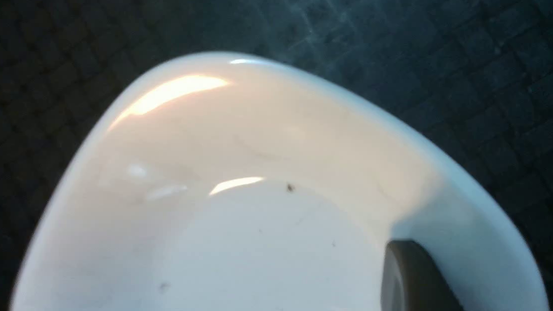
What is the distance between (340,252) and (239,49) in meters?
0.065

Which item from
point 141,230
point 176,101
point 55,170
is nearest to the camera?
point 176,101

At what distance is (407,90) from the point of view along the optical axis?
124mm

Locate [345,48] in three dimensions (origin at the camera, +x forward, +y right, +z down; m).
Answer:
(0.127, 0.019, -0.030)

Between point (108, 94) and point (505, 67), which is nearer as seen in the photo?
point (505, 67)

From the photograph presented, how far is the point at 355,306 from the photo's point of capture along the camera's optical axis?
0.124m

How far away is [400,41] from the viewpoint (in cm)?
12.4

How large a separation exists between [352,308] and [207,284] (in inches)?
1.67

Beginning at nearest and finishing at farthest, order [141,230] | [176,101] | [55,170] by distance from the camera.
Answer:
[176,101]
[141,230]
[55,170]

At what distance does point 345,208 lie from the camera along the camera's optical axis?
11.7cm

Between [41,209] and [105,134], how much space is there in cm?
5.6

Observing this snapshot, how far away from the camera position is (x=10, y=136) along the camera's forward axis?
0.502 feet

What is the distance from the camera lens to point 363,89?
126mm

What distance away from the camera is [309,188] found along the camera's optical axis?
0.392 feet

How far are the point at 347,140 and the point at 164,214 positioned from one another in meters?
0.058

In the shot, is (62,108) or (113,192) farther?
(62,108)

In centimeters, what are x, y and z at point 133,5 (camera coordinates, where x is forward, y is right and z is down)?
(14.2, -4.4, -4.6)

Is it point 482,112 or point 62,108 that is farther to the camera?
point 62,108

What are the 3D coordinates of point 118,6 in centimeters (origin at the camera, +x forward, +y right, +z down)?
(14.3, -4.9, -4.6)

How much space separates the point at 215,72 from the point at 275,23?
0.038 metres

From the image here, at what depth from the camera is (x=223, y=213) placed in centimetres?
12.8

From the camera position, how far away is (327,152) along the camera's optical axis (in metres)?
0.107
